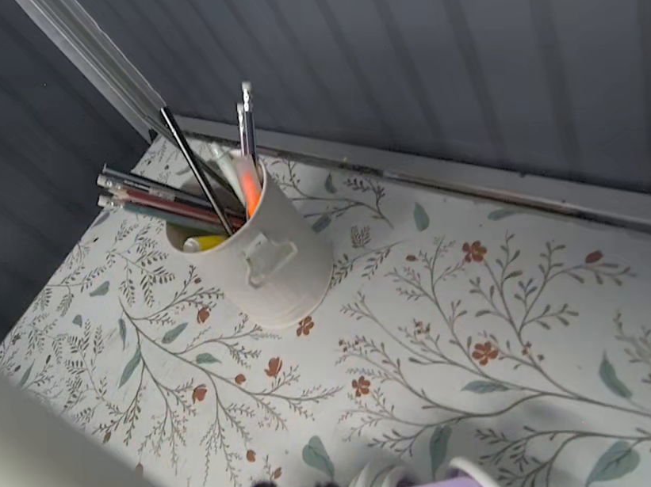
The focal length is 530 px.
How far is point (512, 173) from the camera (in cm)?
43.0
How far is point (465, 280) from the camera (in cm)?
38.9
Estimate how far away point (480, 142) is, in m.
0.438
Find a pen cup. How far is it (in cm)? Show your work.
Pixel: (270, 265)
Edges: (218, 286), (301, 215)
Apparent size = √((301 − 218)² + (286 − 215)²) = 109 px
Physical size ≈ 7.9 cm
Distance from the camera = focal length × physical size / apparent size = 530 × 7.9 / 109 = 38.4 cm
